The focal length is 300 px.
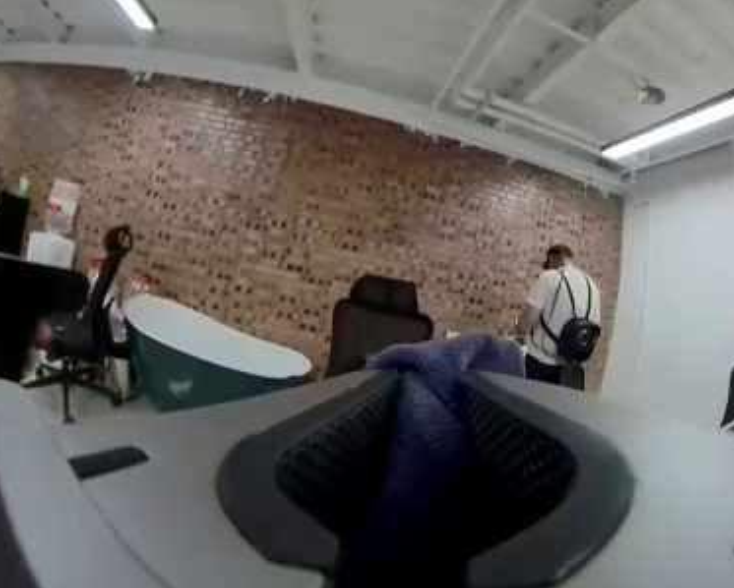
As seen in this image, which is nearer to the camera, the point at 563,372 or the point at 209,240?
the point at 563,372

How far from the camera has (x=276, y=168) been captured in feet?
7.139

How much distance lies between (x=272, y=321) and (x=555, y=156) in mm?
2892

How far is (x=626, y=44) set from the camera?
0.942 meters

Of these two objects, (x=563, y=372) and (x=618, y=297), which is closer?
(x=563, y=372)

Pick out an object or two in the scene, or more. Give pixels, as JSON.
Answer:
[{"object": "blue cloth", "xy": [412, 478]}]

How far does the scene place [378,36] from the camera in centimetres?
164.5

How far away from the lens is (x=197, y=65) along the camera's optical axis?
6.382 feet

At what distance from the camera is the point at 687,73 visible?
0.883 m

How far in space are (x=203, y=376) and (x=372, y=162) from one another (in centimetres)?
192.4

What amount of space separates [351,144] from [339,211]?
0.560 meters

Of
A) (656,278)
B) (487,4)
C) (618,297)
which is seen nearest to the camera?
(487,4)

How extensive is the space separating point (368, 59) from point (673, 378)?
4017mm

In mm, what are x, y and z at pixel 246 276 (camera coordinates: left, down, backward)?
(920, -110, -2291)

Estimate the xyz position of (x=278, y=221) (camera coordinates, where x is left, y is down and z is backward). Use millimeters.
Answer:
(691, -532, -2242)

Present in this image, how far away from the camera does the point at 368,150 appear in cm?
221.2

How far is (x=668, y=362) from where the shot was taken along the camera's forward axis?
1982mm

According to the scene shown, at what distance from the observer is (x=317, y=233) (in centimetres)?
228.0
